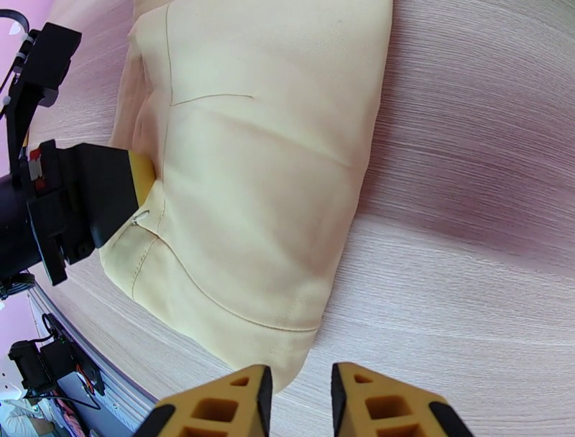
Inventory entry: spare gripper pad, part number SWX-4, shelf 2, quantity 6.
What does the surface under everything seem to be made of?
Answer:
It seems to be made of wood, or a laminate with a wood-grain look.
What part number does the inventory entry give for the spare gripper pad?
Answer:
The part number is SWX-4.
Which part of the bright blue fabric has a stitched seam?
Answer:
The fabric is pale yellow or cream rather than bright blue, and a curved seam runs across its lower part.
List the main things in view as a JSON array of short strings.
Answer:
["folded garment", "table", "robot arm at the left", "gripper jaws at the bottom edge", "dark device with cables at the lower left"]
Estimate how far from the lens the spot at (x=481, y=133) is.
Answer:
About 119 mm.
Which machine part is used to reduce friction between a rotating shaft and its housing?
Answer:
A bearing
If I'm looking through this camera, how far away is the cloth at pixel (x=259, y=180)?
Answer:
Looks like 143 mm.
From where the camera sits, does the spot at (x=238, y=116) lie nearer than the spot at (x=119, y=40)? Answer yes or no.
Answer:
Yes.
